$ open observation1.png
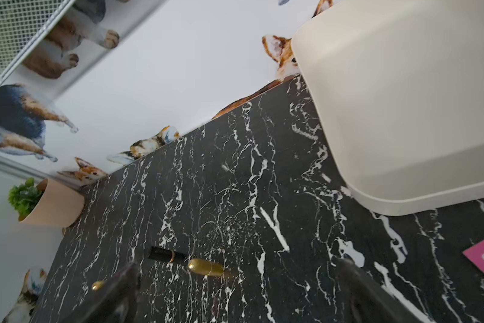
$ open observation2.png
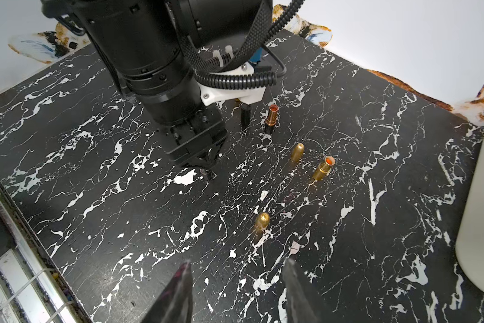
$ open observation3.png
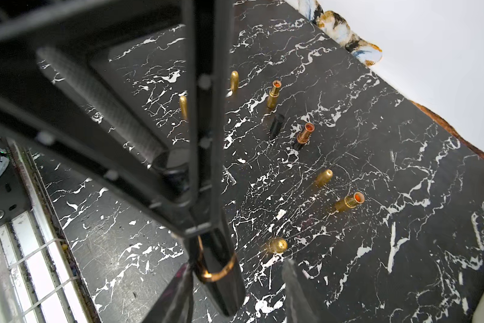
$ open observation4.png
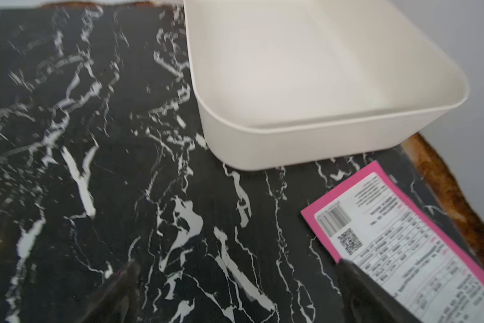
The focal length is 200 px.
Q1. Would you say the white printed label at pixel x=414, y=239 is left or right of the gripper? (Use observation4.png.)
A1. right

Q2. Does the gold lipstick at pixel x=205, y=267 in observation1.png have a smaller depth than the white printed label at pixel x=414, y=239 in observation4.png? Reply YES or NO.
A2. NO.

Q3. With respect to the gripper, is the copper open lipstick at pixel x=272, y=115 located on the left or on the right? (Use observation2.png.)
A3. right

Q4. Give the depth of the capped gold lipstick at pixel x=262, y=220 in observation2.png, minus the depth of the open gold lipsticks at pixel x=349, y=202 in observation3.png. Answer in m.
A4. -0.048

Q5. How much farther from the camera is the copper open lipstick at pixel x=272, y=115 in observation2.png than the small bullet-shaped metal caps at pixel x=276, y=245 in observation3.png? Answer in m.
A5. 0.104

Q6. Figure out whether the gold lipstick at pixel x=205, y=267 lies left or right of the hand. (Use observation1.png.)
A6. left

